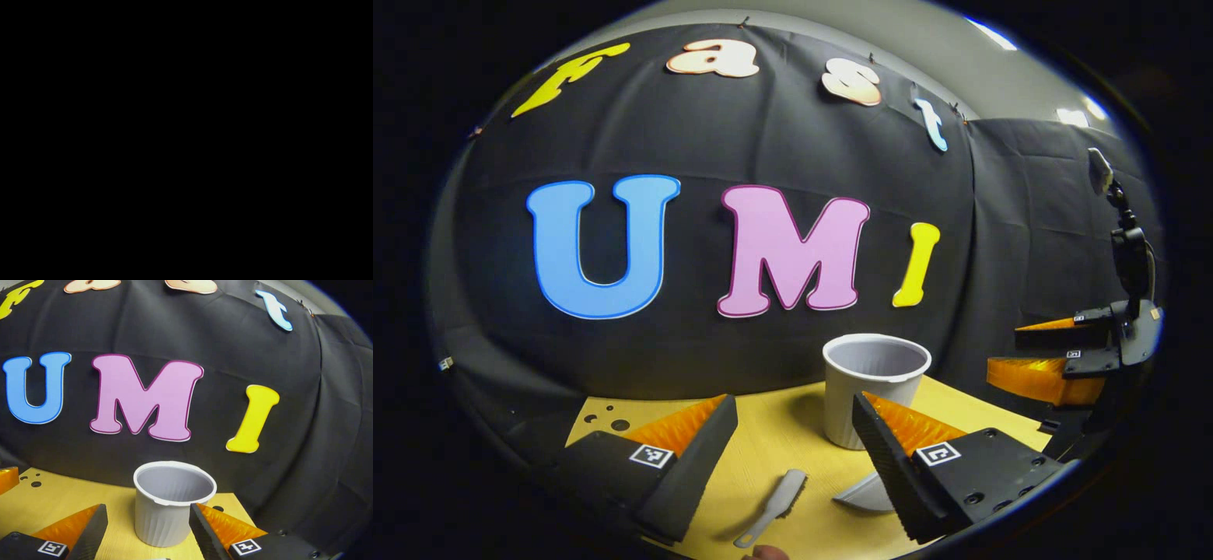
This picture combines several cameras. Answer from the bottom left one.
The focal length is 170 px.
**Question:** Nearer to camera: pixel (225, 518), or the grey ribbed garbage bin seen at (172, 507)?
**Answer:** Pixel (225, 518)

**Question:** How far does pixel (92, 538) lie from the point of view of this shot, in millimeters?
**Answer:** 78 millimeters

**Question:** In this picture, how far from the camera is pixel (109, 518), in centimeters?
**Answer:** 42.8 centimeters

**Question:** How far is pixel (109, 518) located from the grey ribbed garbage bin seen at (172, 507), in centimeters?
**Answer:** 30.9 centimeters

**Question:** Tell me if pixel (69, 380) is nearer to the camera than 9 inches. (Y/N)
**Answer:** N

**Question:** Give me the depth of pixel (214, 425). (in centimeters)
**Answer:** 59.1 centimeters

